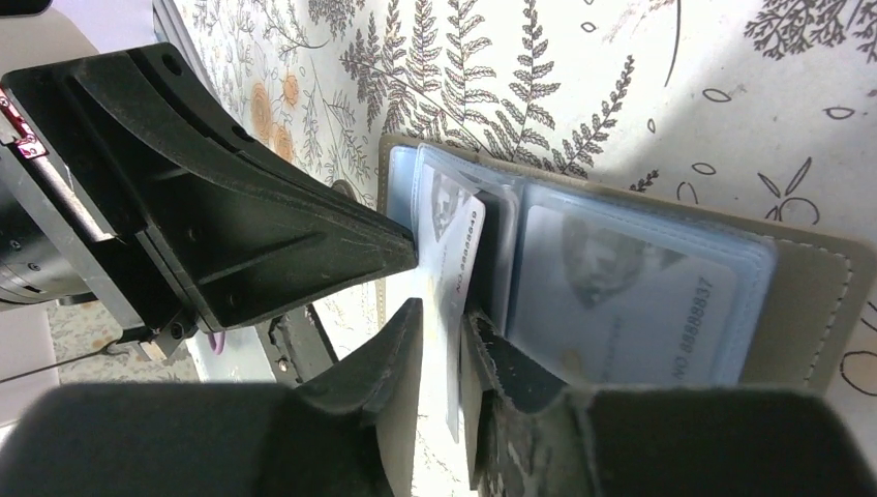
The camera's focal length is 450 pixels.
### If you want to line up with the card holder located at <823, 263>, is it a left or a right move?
Right

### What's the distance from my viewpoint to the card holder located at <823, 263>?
86 mm

